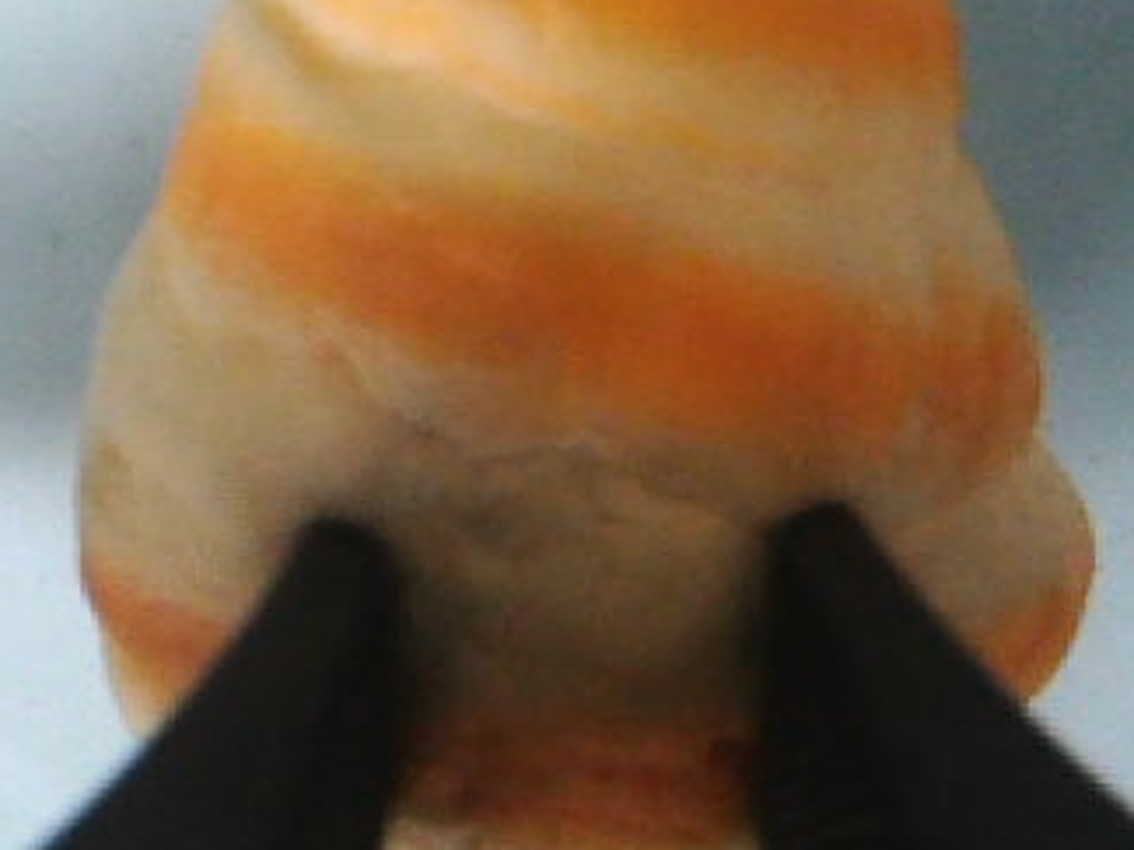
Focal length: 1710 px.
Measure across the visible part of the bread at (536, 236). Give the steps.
Physical size ≈ 6.4 cm
Endpoints: (98, 352), (961, 124)
Size in pixels = √((961 - 98)² + (352 - 124)²) = 893 px
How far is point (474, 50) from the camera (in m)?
0.110
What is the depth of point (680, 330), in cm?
10.9
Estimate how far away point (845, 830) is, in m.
0.089
